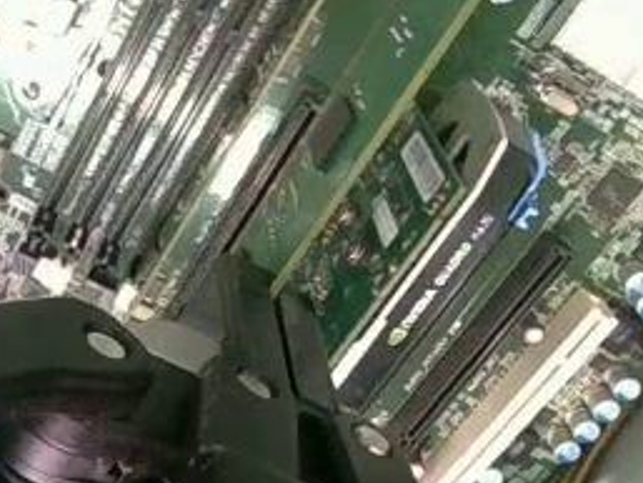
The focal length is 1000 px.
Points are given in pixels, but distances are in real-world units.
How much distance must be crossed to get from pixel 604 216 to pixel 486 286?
0.037 meters

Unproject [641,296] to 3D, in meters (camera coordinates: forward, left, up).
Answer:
(0.300, -0.091, -0.017)

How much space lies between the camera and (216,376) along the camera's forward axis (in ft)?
0.405

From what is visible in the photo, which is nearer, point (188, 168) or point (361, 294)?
point (361, 294)

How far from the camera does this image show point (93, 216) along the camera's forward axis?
281 mm

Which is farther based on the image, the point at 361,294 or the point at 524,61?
the point at 524,61

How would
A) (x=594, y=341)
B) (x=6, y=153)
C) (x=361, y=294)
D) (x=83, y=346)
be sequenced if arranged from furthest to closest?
(x=594, y=341) → (x=6, y=153) → (x=361, y=294) → (x=83, y=346)

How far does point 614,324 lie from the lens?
0.294m

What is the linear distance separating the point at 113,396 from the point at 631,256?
0.223m

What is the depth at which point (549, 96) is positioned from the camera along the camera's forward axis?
10.92 inches

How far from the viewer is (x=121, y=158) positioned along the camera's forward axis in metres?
0.276

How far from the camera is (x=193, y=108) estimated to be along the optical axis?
272 mm

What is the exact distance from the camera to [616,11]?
0.263 m

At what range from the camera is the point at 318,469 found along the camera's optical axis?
0.127m

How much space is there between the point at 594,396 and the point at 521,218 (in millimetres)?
73

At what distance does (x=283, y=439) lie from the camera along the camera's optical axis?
0.386ft

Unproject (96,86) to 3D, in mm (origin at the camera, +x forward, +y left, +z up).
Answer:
(268, 61, 41)

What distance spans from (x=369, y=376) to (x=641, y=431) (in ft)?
0.412

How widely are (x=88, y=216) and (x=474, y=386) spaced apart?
0.130m

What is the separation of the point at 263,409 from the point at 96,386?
23 mm

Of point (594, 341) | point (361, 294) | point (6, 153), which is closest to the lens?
point (361, 294)

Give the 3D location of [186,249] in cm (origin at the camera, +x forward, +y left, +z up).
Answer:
(29.0, 4.0, -0.2)

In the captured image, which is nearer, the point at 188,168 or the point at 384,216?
the point at 384,216
